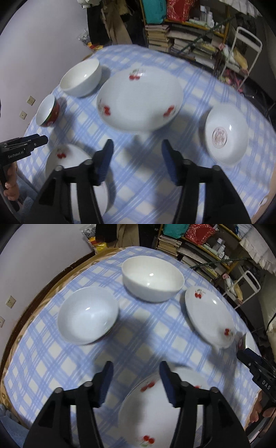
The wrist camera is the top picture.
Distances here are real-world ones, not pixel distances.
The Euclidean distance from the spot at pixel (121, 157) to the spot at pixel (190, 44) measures 84.3 cm.
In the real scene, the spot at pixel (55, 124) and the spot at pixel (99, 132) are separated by 18.0 cm, point to point.
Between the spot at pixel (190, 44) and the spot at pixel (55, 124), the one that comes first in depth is the spot at pixel (55, 124).
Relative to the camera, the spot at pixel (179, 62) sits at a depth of 29.7 cm.
